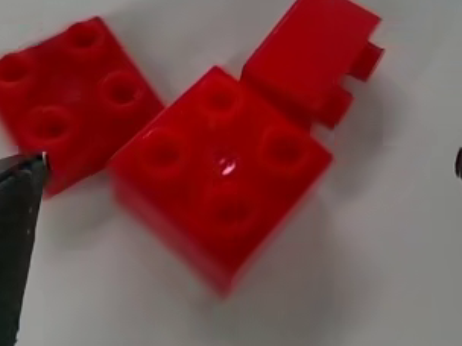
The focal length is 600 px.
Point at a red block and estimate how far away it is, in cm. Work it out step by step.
Position in the image: (218, 167)
Edge pixels: (158, 116), (277, 225)
Size in pixels = √((277 - 158)² + (225 - 116)²) = 161 px
True size ≈ 3.4 cm
Depth = focal length × true size / size in pixels = 600 × 3.4 / 161 = 12.7 cm
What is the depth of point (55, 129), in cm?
13.5
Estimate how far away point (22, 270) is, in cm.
9.2
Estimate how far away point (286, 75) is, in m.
0.141
